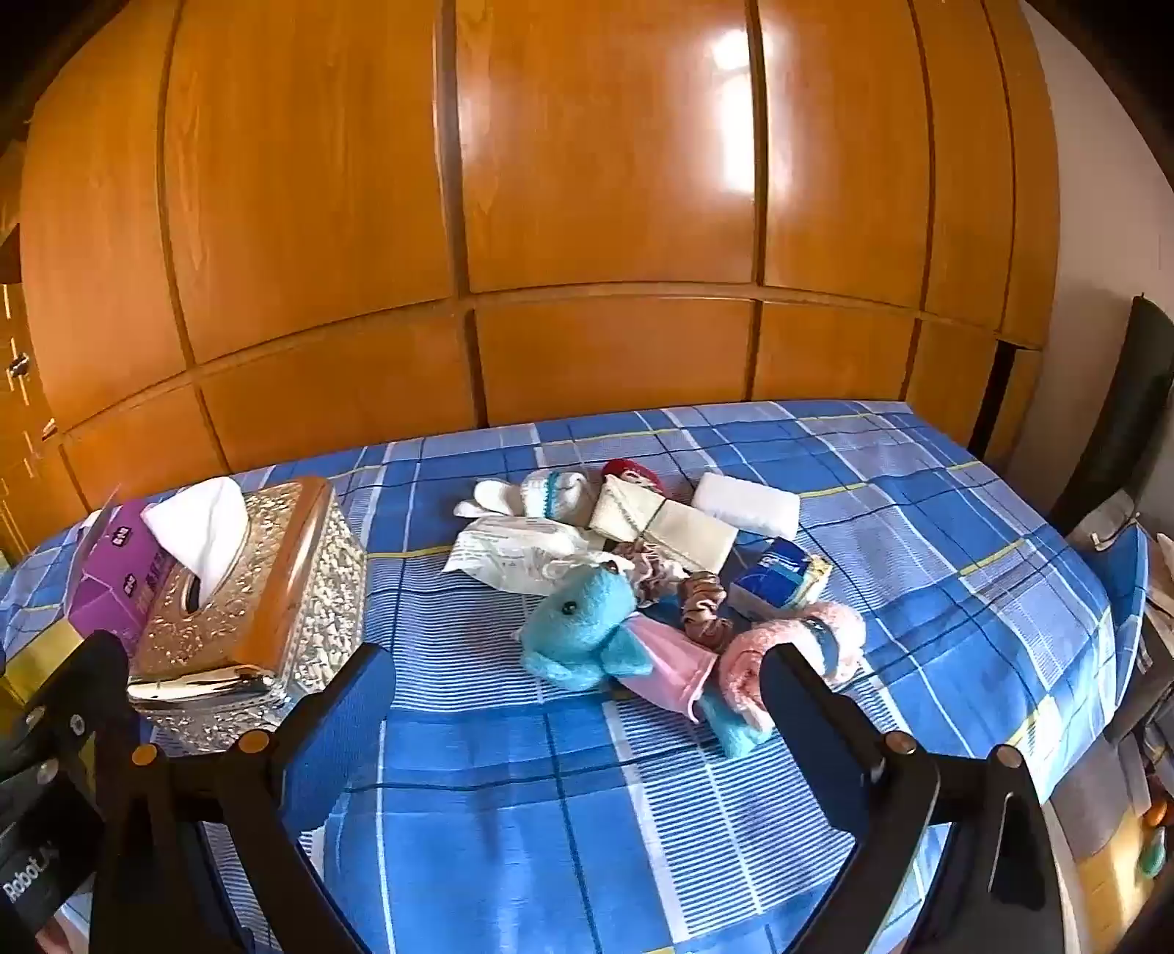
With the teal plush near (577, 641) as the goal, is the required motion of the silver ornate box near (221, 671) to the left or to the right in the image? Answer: right
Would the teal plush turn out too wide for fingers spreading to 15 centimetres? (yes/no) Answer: No
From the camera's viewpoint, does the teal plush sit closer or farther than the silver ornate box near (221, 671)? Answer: farther
